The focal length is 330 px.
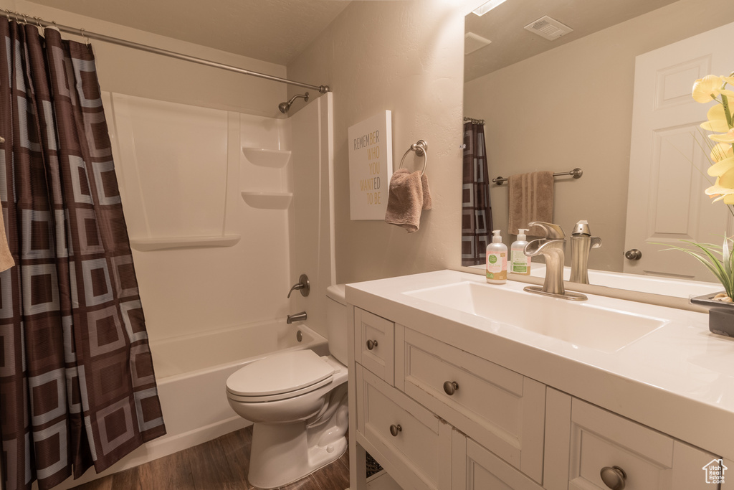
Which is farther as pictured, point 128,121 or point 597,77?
point 128,121

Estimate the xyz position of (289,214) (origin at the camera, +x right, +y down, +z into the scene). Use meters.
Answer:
(-0.60, -0.24, 2.59)

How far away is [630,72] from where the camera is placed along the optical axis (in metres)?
0.86

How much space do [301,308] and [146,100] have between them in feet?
5.49

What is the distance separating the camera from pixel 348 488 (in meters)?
1.45

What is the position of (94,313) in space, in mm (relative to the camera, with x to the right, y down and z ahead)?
(-1124, 284, 1382)

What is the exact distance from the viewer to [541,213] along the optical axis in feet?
3.51

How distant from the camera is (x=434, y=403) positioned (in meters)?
0.77

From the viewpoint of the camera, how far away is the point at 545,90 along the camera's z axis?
3.44 ft

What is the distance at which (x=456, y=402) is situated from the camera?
72 cm

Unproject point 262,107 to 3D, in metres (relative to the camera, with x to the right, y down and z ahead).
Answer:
(-0.77, -1.01, 2.46)

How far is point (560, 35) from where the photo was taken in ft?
3.26

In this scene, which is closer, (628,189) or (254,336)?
(628,189)

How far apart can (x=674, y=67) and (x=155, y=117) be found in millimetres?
2448

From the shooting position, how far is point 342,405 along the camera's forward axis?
175 centimetres

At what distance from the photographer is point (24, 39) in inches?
51.7

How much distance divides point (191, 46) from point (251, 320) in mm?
1897

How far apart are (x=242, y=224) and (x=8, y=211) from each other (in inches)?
49.9

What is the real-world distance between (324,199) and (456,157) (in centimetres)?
103

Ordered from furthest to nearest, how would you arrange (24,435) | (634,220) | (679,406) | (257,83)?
(257,83), (24,435), (634,220), (679,406)

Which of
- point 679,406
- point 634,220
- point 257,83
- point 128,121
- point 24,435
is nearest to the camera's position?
point 679,406

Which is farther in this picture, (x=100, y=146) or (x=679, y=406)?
(x=100, y=146)

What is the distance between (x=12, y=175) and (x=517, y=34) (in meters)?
1.87
